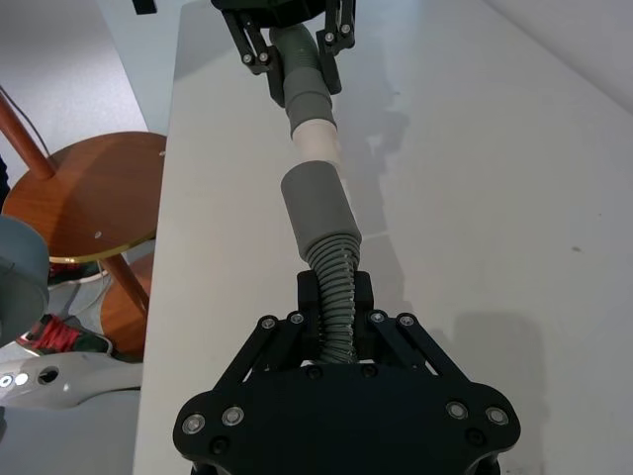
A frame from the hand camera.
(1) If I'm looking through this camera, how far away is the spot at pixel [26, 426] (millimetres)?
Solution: 568 millimeters
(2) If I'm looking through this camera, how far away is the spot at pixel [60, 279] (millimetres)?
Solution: 1455 millimeters
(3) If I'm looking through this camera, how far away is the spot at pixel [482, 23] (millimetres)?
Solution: 539 millimeters
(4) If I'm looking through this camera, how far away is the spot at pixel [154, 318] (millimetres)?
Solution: 288 millimeters
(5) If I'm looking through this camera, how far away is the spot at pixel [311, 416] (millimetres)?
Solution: 107 millimeters
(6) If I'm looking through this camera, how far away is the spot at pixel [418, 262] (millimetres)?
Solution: 309 millimeters
